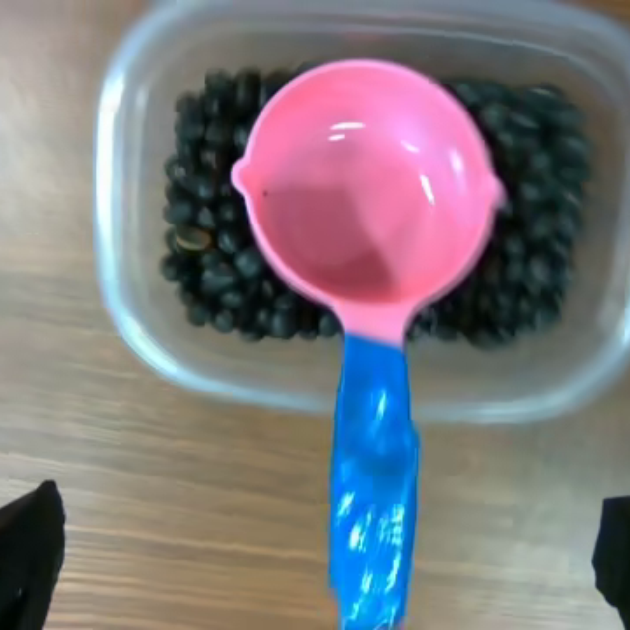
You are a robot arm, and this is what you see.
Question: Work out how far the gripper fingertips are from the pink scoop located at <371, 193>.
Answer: 114 mm in a straight line.

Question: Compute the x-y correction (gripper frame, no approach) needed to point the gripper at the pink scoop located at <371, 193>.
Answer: It's 10 mm right and 31 mm up.

